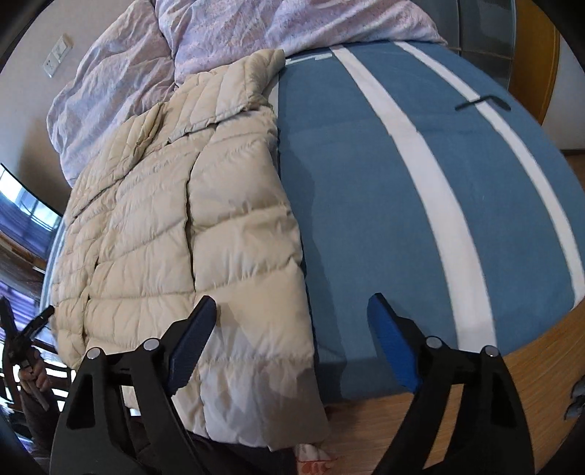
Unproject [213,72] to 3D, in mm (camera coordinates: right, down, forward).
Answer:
(-158, -327, 342)

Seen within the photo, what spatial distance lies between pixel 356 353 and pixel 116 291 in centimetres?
23.7

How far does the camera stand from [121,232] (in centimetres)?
21.1

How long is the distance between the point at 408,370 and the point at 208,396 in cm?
12.2

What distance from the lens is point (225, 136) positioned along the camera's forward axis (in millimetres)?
214

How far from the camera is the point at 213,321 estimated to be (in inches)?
5.01

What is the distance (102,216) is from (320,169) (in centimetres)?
32.9

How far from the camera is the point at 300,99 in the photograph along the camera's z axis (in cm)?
25.6

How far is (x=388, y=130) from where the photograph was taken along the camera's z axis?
19.4 cm

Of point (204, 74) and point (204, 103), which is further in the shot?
point (204, 74)

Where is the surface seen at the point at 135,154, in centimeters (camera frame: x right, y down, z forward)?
(-23.7, -12.3, 26.2)

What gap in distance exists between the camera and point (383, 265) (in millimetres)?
147

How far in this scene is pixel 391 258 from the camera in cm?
14.7

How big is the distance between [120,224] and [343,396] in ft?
0.958

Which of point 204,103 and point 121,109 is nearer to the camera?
point 204,103

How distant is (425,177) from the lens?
0.163m

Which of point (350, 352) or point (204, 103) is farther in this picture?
point (204, 103)
